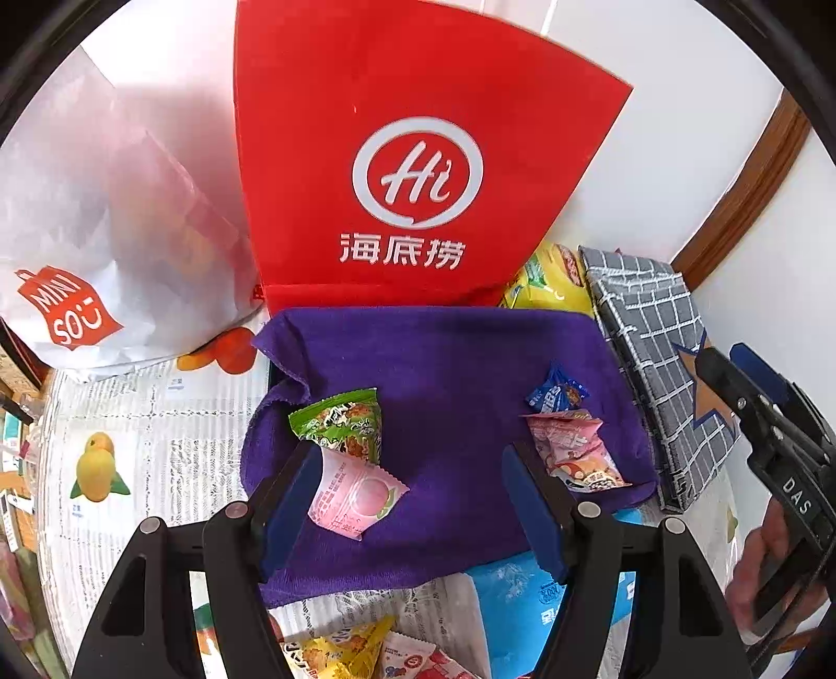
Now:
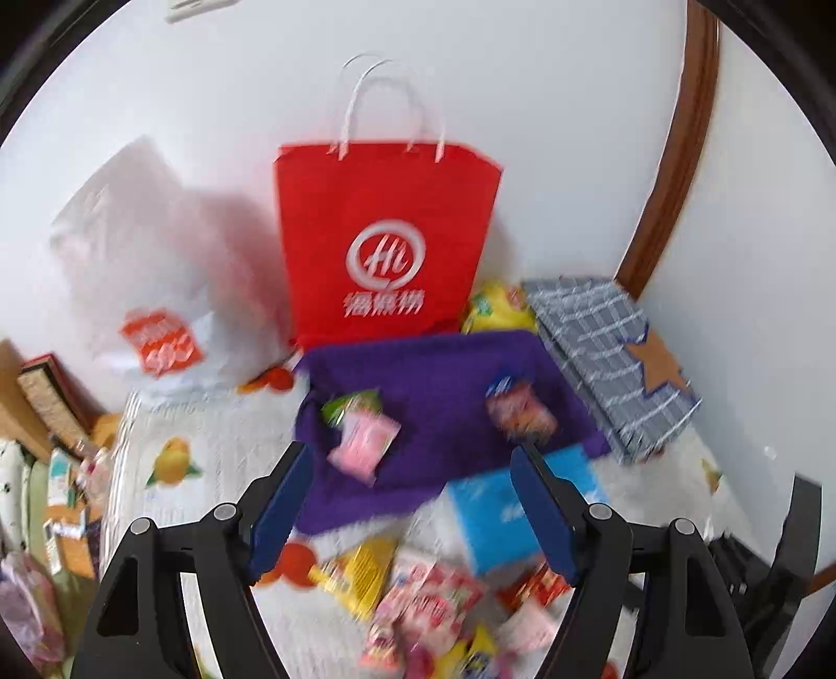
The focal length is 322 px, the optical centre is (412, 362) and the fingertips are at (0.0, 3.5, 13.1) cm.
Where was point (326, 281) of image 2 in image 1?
[312, 202]
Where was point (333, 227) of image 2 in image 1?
[332, 111]
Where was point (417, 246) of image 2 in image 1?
[472, 168]
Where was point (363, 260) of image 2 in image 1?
[379, 177]
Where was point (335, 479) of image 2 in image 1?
[310, 530]
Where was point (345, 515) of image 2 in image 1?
[321, 583]
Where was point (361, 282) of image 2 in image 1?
[373, 211]
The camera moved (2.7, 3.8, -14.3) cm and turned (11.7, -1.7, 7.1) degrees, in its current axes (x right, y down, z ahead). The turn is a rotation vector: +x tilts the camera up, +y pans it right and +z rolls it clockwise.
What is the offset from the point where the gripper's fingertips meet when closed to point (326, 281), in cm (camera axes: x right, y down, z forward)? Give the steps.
Same point in image 1: (312, 202)
Lens distortion: too large to triangulate
Depth by eye ≈ 34.7 cm
Right of the camera ≈ -9.7 cm
Down from the camera ≈ -9.2 cm
From the fingertips = (right, down, depth) - fingertips = (-9.7, -9.2, 34.7) - (0.0, 3.5, 13.1) = (-9.7, -12.7, 21.6) cm
Is that point where the fingertips would close? no
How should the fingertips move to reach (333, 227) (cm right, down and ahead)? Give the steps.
Same point in image 1: (332, 111)
Lens distortion: too large to triangulate
Depth by eye ≈ 29.9 cm
Right of the camera ≈ -8.0 cm
Down from the camera ≈ -13.7 cm
From the fingertips = (right, down, depth) - fingertips = (-8.0, -13.7, 29.9) - (0.0, 3.5, 13.1) = (-8.0, -17.2, 16.8) cm
Is that point where the fingertips would close? no
